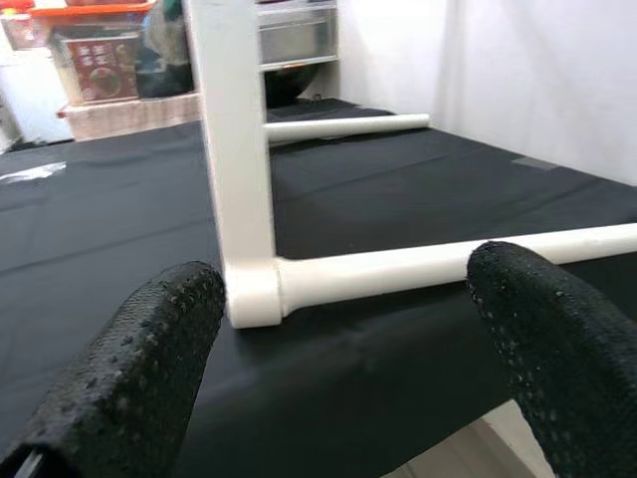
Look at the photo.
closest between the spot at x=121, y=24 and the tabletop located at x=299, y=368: the tabletop located at x=299, y=368
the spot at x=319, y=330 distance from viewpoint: 306 mm
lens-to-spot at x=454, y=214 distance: 477 mm
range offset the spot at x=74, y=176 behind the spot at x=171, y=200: 115 mm
